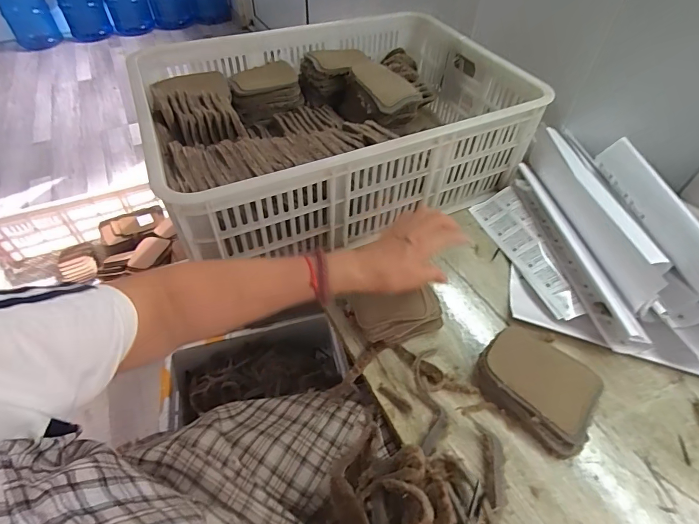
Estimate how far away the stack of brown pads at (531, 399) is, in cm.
46.3
